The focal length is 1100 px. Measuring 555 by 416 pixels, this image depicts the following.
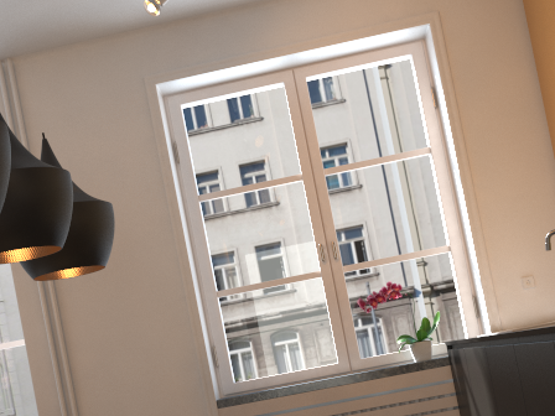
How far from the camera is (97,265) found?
3999mm

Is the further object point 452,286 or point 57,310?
point 452,286

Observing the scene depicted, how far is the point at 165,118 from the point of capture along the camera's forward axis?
19.5ft

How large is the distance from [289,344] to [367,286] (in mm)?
4943

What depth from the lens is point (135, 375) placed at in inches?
221

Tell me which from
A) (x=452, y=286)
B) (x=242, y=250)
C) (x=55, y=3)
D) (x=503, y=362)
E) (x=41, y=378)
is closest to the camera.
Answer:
(x=503, y=362)

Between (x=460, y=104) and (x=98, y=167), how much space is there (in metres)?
1.88

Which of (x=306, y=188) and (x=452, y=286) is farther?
(x=452, y=286)

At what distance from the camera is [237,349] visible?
5646 centimetres

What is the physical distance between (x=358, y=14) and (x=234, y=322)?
2024 inches

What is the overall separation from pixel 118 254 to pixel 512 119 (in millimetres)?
2116

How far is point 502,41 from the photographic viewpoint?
227 inches

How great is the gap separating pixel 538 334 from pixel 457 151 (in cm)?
245

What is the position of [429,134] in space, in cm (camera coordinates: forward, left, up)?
(596, -80, 38)

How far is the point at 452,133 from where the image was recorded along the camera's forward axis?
571 centimetres

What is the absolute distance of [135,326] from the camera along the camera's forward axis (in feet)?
18.5

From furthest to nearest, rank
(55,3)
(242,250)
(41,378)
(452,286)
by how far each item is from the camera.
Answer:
(242,250) > (452,286) > (41,378) > (55,3)

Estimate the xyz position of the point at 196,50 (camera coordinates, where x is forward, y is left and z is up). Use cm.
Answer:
(584, 43, 81)

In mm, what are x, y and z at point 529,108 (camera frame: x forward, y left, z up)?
(5726, -1259, 488)

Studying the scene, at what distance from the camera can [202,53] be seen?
19.1 feet

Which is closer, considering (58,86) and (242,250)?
(58,86)

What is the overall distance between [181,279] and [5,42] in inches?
58.6

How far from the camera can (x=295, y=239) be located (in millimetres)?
56938
